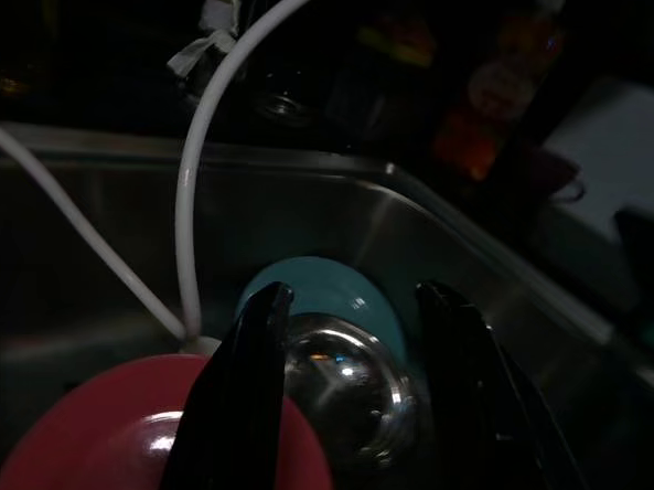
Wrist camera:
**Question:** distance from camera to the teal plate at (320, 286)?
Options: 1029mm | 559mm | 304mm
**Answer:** 559mm

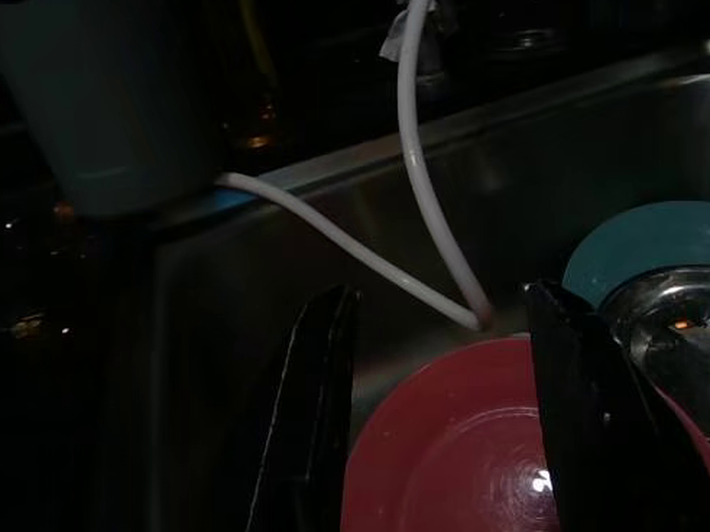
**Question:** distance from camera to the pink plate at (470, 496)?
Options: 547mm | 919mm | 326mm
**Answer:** 326mm

